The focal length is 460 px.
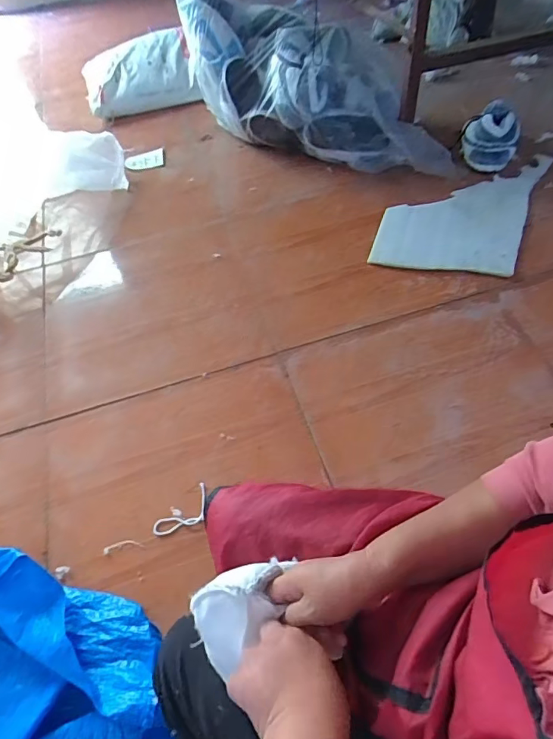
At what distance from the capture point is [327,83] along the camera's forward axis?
1512 mm

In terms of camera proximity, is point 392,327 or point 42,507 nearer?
point 42,507

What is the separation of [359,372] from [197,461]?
43.8 cm

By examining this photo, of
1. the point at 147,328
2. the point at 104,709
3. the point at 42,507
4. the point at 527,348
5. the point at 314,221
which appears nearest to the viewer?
the point at 104,709

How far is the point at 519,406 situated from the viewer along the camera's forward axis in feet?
3.324

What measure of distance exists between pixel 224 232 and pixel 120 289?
38.3 cm

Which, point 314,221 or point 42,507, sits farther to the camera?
point 314,221

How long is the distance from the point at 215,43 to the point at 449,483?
1.569m

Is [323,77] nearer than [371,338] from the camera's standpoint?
No

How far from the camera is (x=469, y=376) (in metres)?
1.078

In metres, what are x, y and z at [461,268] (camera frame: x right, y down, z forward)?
(0.522, -0.284, 1.293)

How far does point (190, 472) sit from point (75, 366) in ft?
1.411

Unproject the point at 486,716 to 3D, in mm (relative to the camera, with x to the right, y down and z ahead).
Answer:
(118, 196, 249)

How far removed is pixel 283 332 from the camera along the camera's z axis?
120.2cm

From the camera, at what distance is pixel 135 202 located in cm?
156.9

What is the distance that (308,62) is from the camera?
1509 millimetres

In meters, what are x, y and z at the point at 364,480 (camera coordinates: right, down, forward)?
(0.183, 0.231, 0.935)

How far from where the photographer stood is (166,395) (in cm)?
112.4

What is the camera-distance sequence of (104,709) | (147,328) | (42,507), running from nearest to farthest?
(104,709), (42,507), (147,328)

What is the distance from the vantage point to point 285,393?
1.093 metres

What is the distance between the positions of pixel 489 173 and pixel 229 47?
3.160 feet

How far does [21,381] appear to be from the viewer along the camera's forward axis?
45.03 inches

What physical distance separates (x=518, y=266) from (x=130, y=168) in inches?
55.61
